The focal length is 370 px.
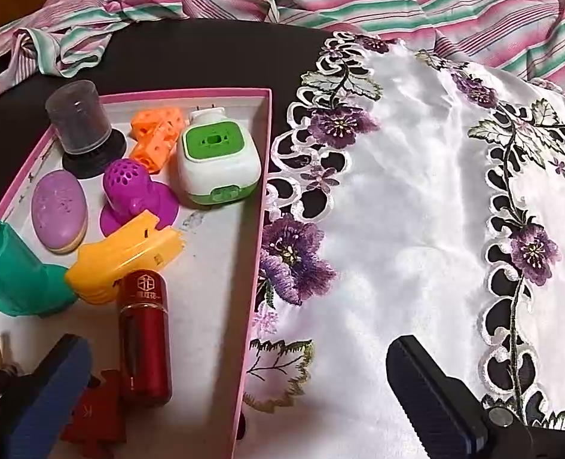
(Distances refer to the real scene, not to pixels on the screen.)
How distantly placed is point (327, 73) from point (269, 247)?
0.694 feet

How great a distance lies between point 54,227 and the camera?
199 millimetres

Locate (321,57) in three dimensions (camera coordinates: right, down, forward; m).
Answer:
(0.045, -0.184, 0.363)

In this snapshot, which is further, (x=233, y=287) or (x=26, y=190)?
(x=26, y=190)

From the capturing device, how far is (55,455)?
0.455ft

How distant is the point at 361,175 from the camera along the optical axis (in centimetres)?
26.1

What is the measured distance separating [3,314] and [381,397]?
0.235 meters

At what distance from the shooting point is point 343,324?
0.641ft

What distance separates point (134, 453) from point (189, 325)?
0.077 meters

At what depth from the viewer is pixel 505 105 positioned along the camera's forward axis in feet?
1.131

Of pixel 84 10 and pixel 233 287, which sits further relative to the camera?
pixel 84 10

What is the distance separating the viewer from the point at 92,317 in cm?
18.9

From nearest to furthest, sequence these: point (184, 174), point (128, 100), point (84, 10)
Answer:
point (184, 174) → point (128, 100) → point (84, 10)

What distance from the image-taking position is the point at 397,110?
0.310m

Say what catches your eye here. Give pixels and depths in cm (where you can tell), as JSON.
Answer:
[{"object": "pink tray", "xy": [241, 321]}, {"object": "embroidered white cloth", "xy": [420, 231], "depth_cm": 23.6}, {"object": "red cylinder", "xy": [145, 339], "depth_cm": 16.1}]

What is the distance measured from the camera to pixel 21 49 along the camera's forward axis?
334 millimetres

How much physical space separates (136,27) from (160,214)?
0.355m

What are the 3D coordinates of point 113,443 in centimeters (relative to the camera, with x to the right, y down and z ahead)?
(-7.8, 10.3, 14.1)
